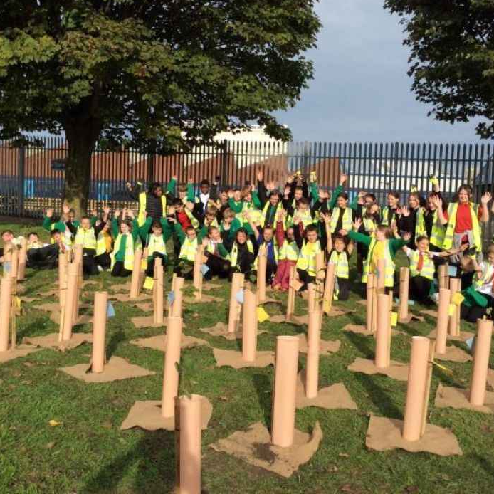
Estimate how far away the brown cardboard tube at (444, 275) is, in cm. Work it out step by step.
Opposite edges: (443, 264), (443, 288)
Real size ≈ 30.9 cm
Apparent size = 288 − 264 = 24 px
Focal length ≈ 620 px
Distance from the camera = focal length × real size ÷ apparent size = 620 × 30.9 ÷ 24 = 798.2 cm
